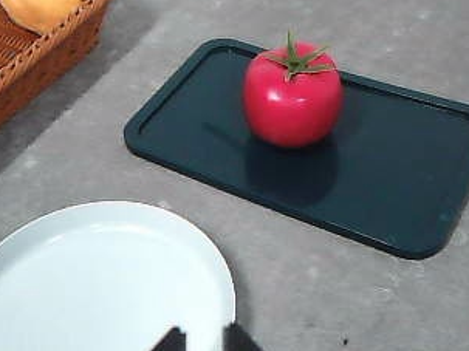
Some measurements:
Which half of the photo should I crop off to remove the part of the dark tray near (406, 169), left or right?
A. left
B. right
B
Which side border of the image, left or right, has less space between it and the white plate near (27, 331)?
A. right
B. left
B
